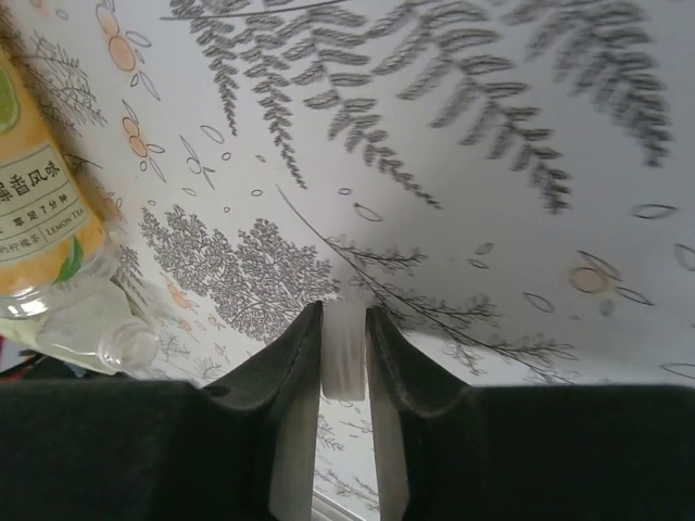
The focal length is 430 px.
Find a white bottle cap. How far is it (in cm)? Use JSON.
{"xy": [345, 350], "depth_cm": 14.8}
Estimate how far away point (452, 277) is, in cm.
12.0
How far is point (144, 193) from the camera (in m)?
0.188
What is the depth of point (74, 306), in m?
0.247
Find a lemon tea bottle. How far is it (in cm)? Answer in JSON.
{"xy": [33, 185], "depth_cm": 17.6}
